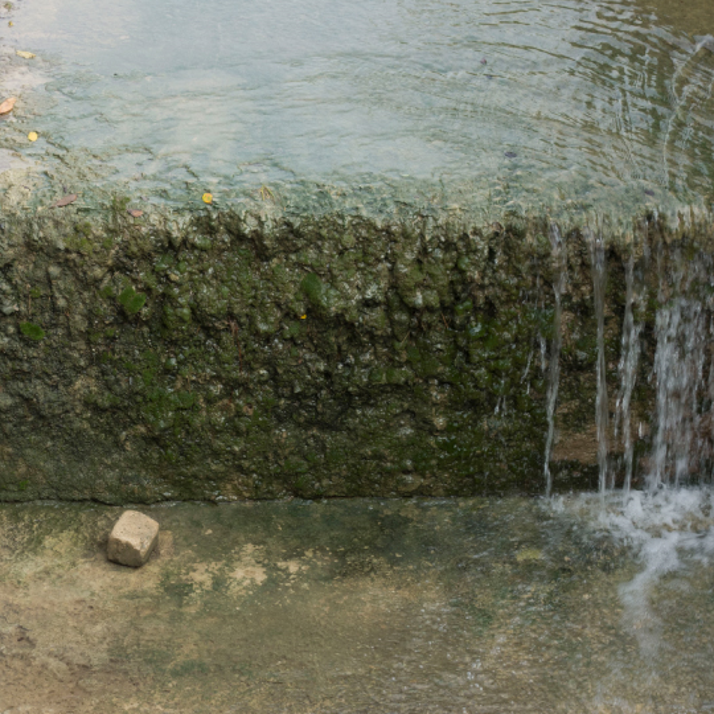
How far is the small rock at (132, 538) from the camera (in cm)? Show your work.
Endpoints: (142, 513), (120, 564)
Actual span: about 17.1 cm
Span in the image = sqrt((142 - 120)^2 + (564 - 513)^2) = 56 px
Focal length: about 1180 px
Distance = focal length * actual span / span in the image = 1180 * 17.1 / 56 = 360.3 cm
